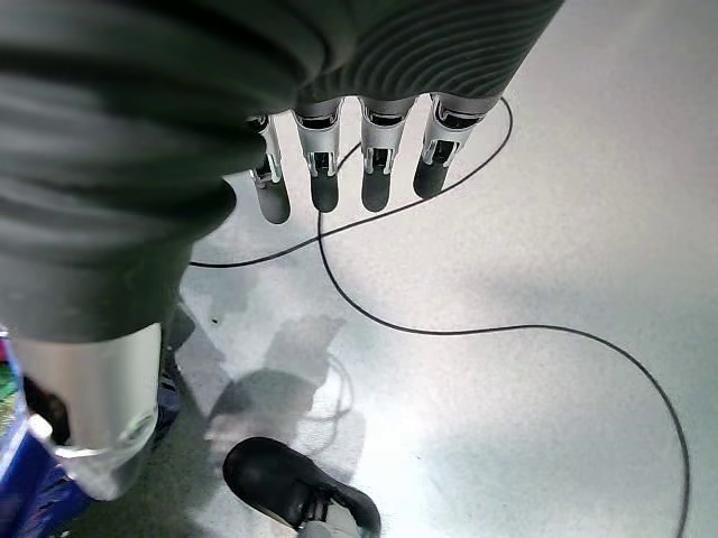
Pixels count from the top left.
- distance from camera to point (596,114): 670 mm
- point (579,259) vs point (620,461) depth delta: 85 mm
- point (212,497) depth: 464 mm
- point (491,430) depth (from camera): 491 mm
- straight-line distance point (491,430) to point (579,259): 307 mm
